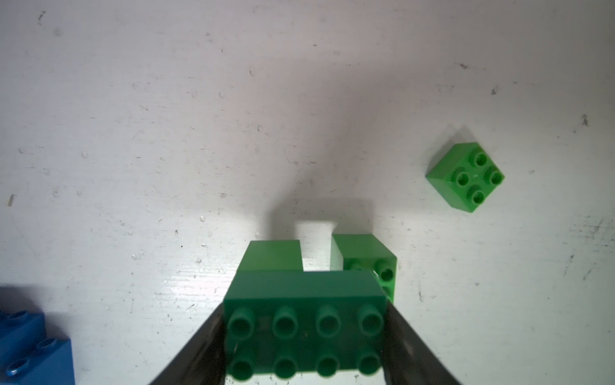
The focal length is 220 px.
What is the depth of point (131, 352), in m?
0.160
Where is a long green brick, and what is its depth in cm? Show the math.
Pixel: (267, 255)
Endpoints: (243, 255), (301, 255)
Size in pixels = 301 − 243 = 58 px
Actual size ≈ 3.1 cm
Depth = focal length × actual size ÷ size in pixels = 220 × 3.1 ÷ 58 = 11.8 cm
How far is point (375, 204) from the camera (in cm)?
15.9
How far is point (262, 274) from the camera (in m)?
0.097
